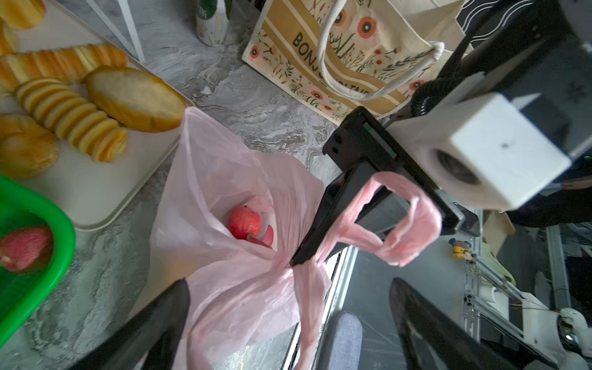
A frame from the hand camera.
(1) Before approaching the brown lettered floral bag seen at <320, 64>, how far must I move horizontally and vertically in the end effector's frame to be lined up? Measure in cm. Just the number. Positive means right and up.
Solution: [+6, +8]
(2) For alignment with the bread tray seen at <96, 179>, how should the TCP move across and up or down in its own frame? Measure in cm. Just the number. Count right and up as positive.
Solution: [-31, -7]
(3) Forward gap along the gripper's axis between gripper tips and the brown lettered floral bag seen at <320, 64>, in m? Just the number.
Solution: 0.35
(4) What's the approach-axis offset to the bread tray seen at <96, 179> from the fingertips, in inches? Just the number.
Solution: 9
